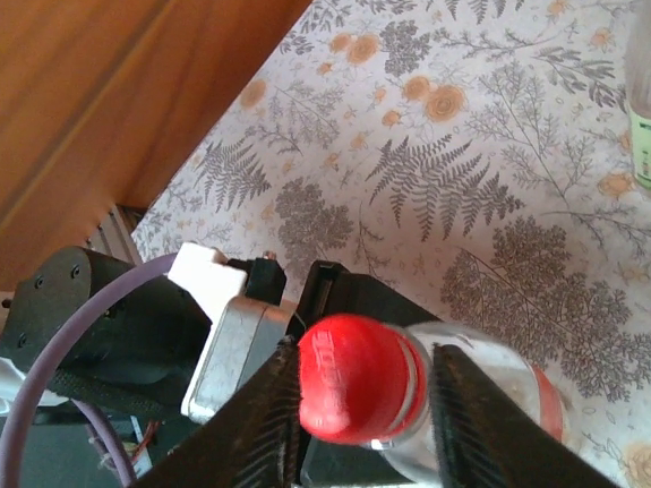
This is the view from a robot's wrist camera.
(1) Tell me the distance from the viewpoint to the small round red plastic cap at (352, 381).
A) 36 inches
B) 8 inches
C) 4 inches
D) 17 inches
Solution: C)
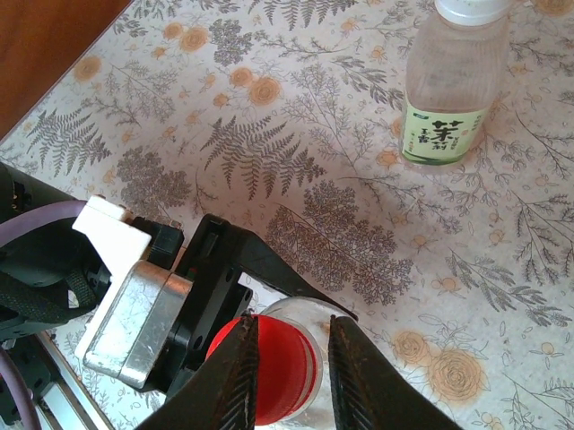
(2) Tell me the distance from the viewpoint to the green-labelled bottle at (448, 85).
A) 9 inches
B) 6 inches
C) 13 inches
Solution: A)
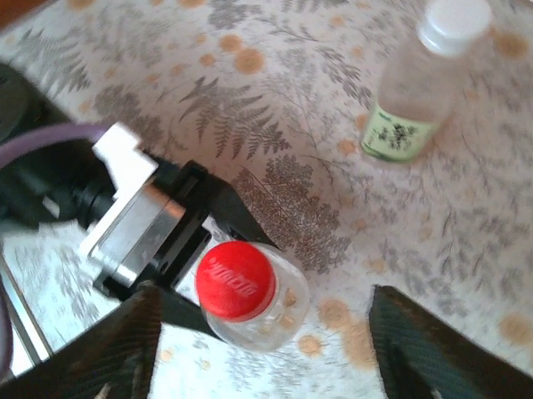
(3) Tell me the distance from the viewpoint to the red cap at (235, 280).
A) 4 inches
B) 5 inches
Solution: B)
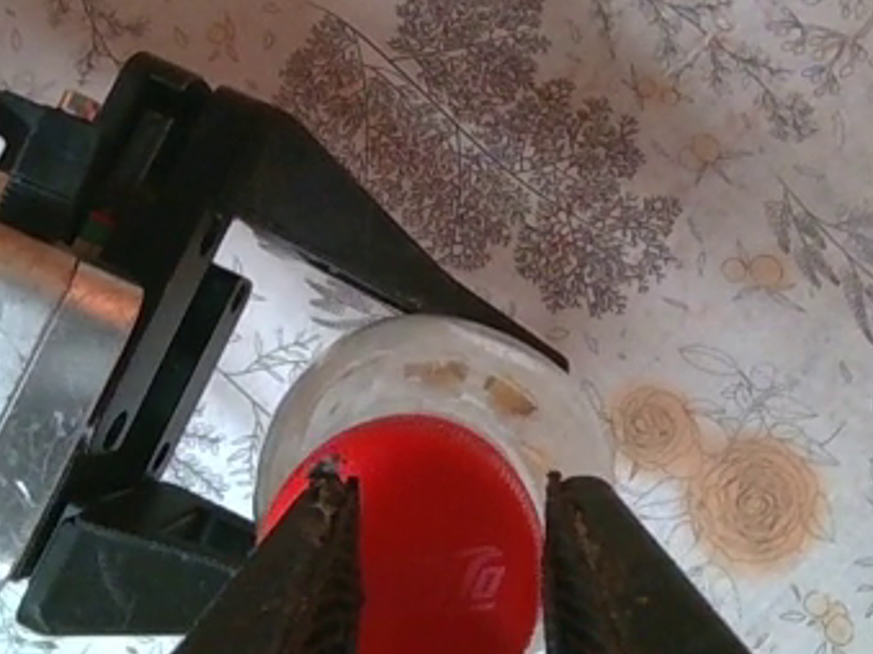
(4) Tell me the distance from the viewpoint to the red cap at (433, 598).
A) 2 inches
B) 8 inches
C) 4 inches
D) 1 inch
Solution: C)
